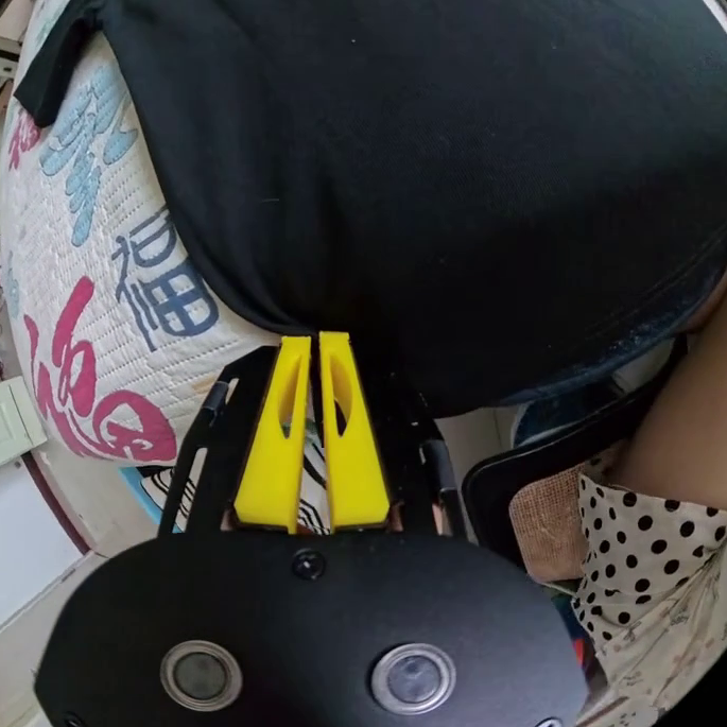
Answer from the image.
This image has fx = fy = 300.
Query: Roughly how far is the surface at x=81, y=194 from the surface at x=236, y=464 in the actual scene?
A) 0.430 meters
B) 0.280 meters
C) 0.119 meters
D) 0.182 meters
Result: B
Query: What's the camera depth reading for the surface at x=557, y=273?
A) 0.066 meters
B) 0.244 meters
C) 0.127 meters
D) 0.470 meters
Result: C
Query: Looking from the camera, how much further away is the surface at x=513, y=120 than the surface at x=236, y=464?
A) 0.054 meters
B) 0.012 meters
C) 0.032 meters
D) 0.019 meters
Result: C
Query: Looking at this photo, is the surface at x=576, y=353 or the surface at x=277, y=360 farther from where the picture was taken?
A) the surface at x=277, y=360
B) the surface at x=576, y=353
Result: B
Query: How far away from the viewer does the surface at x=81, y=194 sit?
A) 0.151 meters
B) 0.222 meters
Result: A
